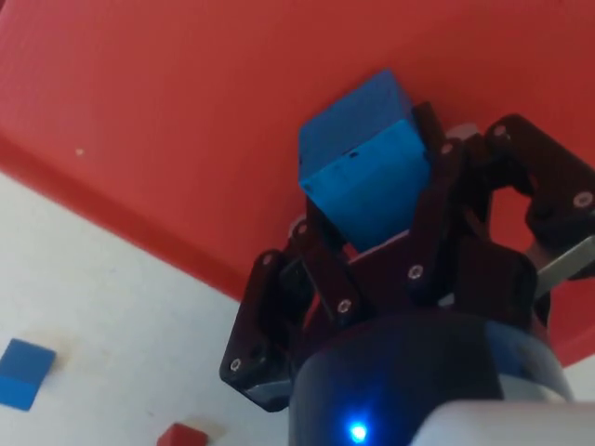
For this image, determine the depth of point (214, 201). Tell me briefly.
I'd estimate 303 millimeters.

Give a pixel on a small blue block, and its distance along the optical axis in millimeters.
(21, 374), 354 millimeters

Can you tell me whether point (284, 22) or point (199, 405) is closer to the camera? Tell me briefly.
Pretty sure it's point (284, 22).

